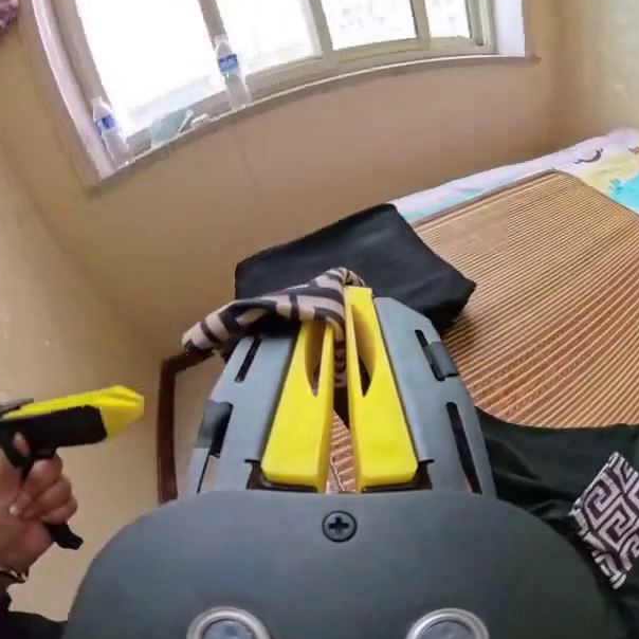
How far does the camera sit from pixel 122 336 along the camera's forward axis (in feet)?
3.930

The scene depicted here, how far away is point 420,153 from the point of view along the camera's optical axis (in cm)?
106.7

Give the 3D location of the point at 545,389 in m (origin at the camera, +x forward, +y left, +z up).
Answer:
(0.359, -0.332, -0.111)

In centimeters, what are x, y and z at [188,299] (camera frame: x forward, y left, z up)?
(126.9, 58.7, 8.1)

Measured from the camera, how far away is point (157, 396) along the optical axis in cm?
131.9

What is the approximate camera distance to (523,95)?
3.092 ft

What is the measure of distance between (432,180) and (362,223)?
2.536ft

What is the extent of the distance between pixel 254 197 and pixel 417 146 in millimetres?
689

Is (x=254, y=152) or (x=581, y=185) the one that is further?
(x=254, y=152)

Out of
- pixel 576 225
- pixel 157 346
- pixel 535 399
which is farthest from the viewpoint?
pixel 157 346

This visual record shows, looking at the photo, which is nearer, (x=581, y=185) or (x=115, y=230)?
(x=581, y=185)

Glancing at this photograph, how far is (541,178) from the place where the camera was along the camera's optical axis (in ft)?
2.175

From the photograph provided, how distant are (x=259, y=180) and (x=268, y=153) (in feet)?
0.334

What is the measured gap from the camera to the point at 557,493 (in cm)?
26.4

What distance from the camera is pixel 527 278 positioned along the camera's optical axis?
0.486 meters

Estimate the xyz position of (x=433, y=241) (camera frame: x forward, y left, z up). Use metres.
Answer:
(0.623, -0.255, 0.173)

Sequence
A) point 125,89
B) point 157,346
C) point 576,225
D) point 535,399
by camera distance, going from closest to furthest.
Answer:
point 535,399, point 576,225, point 125,89, point 157,346

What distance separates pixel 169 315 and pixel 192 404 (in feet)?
1.443

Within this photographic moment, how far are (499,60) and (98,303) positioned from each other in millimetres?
2049

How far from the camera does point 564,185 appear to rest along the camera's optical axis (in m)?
0.620

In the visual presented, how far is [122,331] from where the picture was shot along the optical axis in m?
1.211

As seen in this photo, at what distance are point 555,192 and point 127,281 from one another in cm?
157.0

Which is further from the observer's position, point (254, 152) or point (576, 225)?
point (254, 152)
